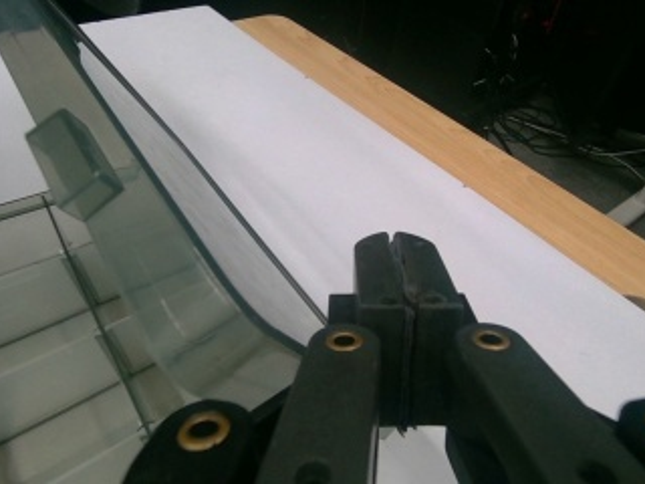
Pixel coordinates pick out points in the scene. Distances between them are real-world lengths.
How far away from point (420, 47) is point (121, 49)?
1139mm

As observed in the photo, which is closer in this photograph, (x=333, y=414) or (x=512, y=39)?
(x=333, y=414)

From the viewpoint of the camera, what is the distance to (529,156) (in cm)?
152.7

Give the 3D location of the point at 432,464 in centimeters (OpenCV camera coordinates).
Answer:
(4.9, 10.0, 19.2)

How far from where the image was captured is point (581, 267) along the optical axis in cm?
27.7

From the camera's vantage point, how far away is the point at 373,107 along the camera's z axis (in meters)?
0.439

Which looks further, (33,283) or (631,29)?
(631,29)

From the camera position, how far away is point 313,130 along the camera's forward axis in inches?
14.47

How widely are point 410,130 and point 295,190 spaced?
161 mm

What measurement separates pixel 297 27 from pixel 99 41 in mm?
231

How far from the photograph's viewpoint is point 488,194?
0.357m

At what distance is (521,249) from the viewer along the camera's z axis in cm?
28.6

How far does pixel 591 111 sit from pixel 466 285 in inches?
56.71

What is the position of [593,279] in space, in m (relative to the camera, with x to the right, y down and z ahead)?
(0.175, 0.024, 0.270)

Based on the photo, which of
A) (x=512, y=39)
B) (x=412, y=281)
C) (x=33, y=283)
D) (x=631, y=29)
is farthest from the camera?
(x=512, y=39)

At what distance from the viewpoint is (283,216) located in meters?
0.295

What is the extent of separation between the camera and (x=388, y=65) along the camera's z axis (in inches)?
55.86
